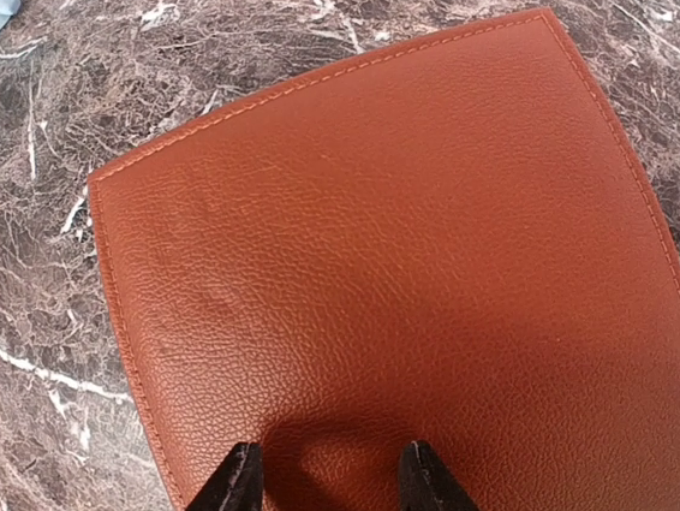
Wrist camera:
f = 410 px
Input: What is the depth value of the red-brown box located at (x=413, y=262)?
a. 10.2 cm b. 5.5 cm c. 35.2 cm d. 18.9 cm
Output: a
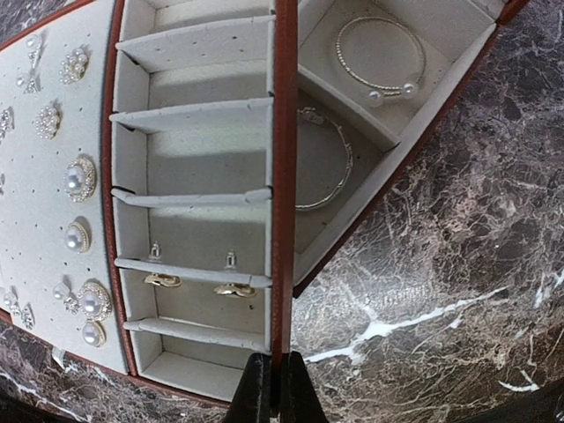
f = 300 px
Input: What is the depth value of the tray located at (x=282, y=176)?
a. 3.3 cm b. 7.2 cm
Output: b
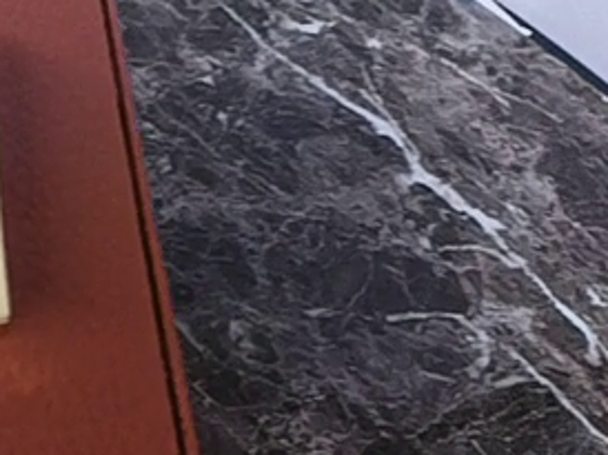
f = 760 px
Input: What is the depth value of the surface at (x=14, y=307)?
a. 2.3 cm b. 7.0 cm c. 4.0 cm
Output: b
